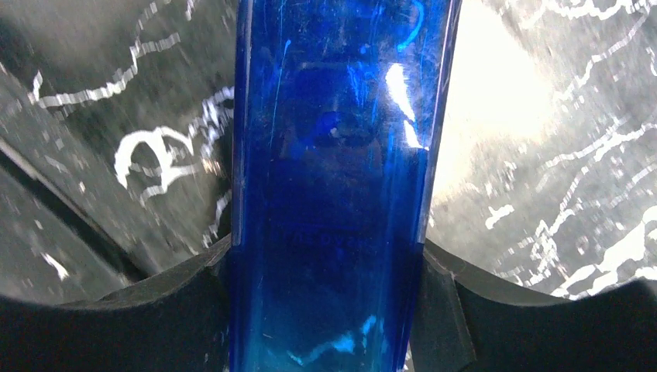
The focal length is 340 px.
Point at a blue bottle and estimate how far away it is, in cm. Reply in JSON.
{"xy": [345, 60], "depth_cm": 10.1}
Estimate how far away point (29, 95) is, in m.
0.140
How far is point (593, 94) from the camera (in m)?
0.163
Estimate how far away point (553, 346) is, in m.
0.049
